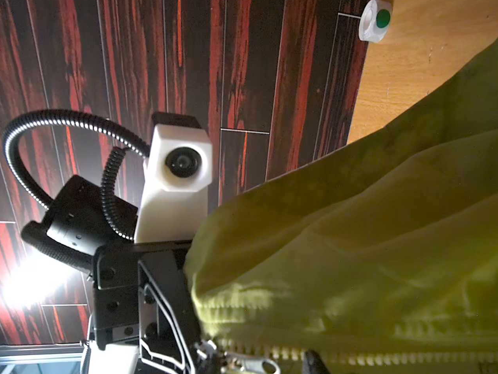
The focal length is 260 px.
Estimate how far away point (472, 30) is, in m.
0.29
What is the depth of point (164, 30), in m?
0.50
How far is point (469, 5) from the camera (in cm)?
29.2
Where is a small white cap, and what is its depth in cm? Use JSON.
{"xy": [377, 12], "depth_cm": 42.1}
